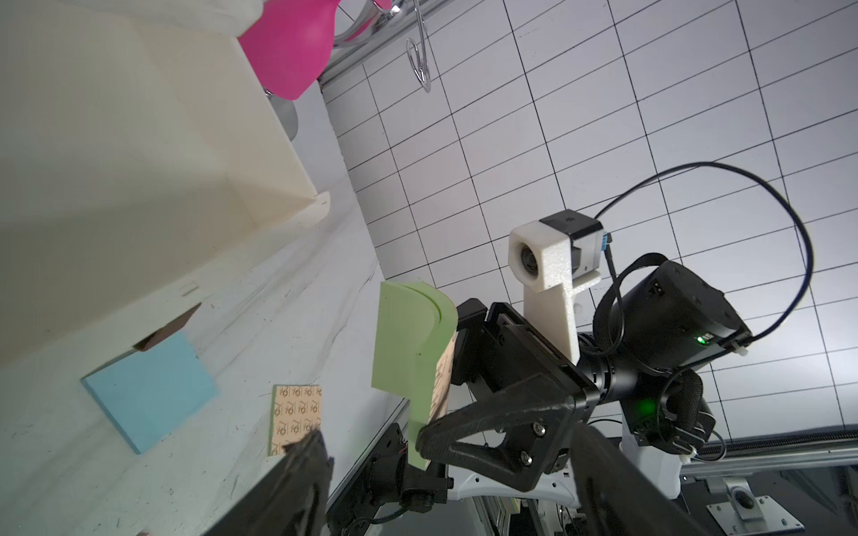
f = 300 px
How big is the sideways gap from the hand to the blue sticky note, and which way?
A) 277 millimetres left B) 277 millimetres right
A

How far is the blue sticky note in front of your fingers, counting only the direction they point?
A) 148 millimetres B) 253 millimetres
A

